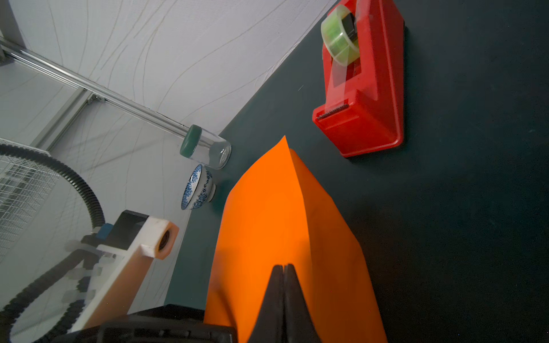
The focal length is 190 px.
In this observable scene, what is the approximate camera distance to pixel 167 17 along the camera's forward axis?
446 millimetres

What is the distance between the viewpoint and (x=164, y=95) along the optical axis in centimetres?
62.5

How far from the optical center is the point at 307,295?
9.6 cm

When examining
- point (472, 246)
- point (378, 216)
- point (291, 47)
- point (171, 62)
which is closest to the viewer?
point (472, 246)

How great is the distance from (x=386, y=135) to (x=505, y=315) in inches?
4.68

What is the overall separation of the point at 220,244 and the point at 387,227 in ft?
0.50

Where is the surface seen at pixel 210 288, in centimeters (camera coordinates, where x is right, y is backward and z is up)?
(-6.7, -18.0, -10.9)

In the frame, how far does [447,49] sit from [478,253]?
0.16m

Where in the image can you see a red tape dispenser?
(362, 89)

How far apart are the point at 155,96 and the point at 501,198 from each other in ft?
2.58

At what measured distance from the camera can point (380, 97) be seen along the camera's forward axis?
15.9cm

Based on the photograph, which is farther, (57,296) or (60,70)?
(60,70)

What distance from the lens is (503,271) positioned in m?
0.10

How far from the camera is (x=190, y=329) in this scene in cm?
12.9

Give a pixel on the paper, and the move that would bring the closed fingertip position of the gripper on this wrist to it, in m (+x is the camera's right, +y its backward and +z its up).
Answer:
(268, 222), offset (-0.009, -0.047, 0.011)

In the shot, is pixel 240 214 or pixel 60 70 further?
pixel 60 70

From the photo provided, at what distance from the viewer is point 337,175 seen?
0.710 ft

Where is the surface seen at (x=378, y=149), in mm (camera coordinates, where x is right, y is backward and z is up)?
(90, -179, 14)

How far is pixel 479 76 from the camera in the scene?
0.476 ft
